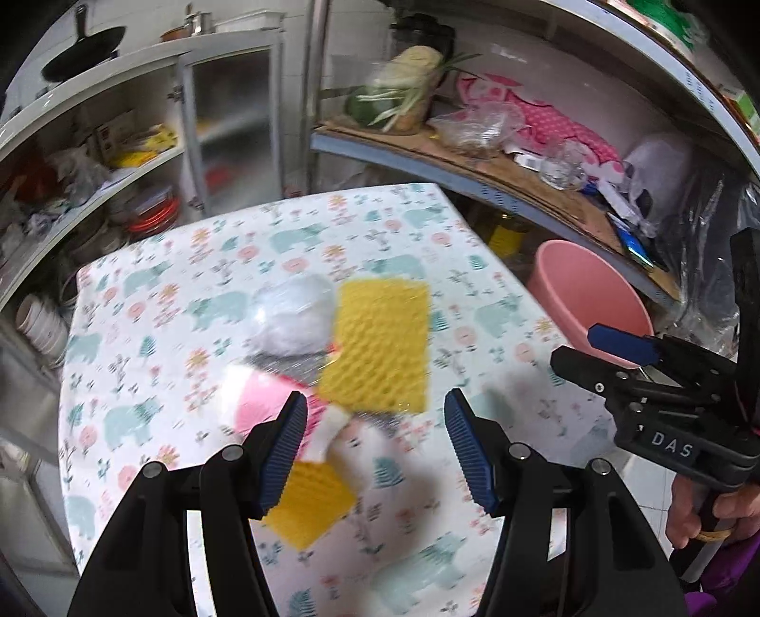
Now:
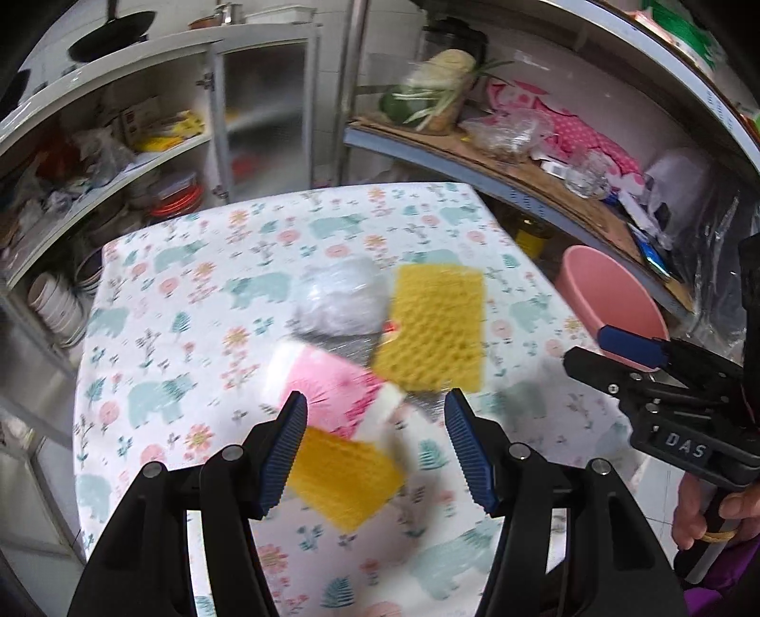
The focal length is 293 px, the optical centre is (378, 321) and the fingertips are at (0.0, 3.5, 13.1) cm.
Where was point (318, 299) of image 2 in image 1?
[265, 322]
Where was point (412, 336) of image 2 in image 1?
[354, 356]
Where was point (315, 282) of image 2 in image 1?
[261, 304]
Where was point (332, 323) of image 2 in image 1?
[282, 344]
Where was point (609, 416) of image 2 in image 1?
[586, 420]
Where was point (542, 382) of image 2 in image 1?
[510, 389]
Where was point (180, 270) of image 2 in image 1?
[146, 294]
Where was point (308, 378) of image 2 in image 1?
[256, 401]
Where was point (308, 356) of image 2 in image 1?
[257, 379]
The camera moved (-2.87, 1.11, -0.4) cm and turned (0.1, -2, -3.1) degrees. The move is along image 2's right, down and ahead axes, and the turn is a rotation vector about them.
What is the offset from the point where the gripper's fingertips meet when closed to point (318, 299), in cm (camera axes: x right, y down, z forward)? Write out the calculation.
Same point in image 1: (265, 322)
Lens distortion: too large to triangulate
Depth by eye ≈ 18.6 cm
Right of the camera = (x - centre x) · depth / focal length = (318 - 378) · 18.6 / 293 = -3.8 cm
Down from the camera = (y - centre y) · depth / focal length = (299 - 321) · 18.6 / 293 = -1.4 cm
From the fingertips = (right, down, depth) - fingertips = (-3.8, -1.4, 18.6) - (0.0, 3.5, 13.1) = (-3.8, -4.9, 5.5) cm
Between the fingers? no
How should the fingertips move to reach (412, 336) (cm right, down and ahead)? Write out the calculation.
Same point in image 1: (354, 356)
Lens distortion: small
With the camera's turn undone = (354, 356) rotated by (-0.1, 2, 3.1) degrees = (362, 355)
Shift in x = 362 - 412 = -50 px
Pixels from centre = 362 - 378 = -16 px
Depth = (focal length · move right - pixels from centre · move ahead) / shift = (293 · (-2.87) - (-16) · (-0.4)) / (-50) = (-840.91 - 6.4) / (-50) = -847.31 / (-50) = 16.9 cm
Right of the camera = (x - centre x) · depth / focal length = (412 - 378) · 16.9 / 293 = 2.0 cm
Down from the camera = (y - centre y) · depth / focal length = (336 - 321) · 16.9 / 293 = 0.9 cm
From the fingertips = (right, down, depth) - fingertips = (2.0, 0.9, 16.9) - (0.0, 3.5, 13.1) = (2.0, -2.6, 3.8) cm
Between the fingers? no
